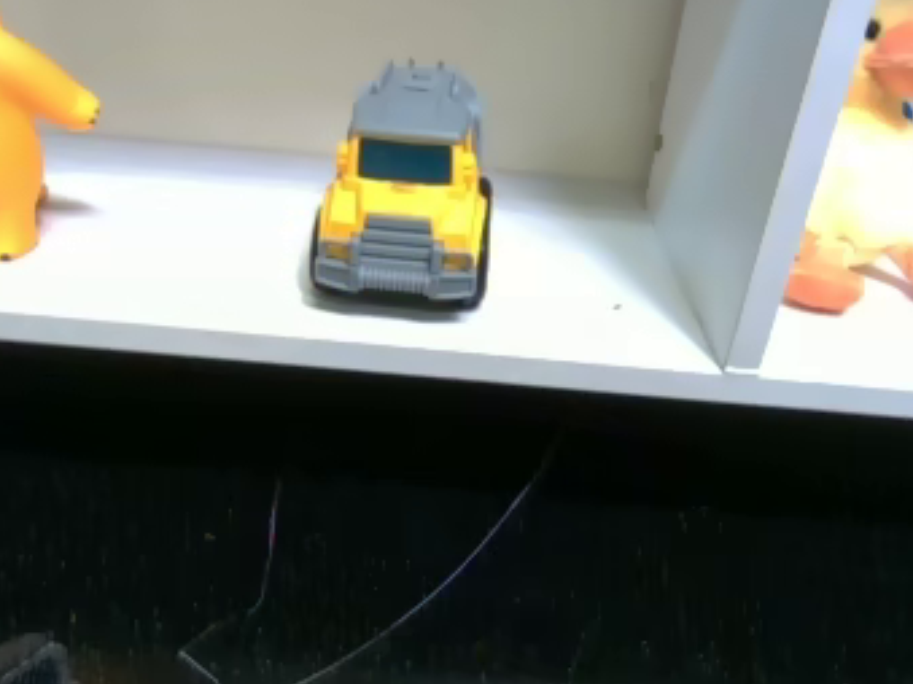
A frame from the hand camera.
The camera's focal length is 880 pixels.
will need to grip the truck seen at (405, 216), how wide is it 5.4 cm
What's the camera's distance to the truck seen at (405, 216)? 29.3 cm
